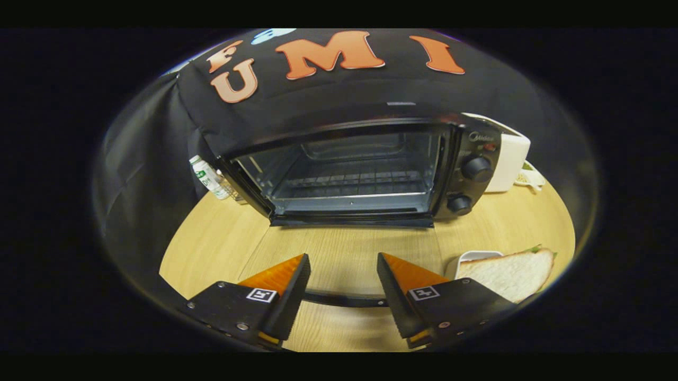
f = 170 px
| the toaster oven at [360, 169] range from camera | 34.4 cm |
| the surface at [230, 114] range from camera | 61.3 cm |
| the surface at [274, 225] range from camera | 29.8 cm |
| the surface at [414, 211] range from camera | 23.9 cm |
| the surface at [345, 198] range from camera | 27.7 cm |
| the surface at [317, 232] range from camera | 29.5 cm |
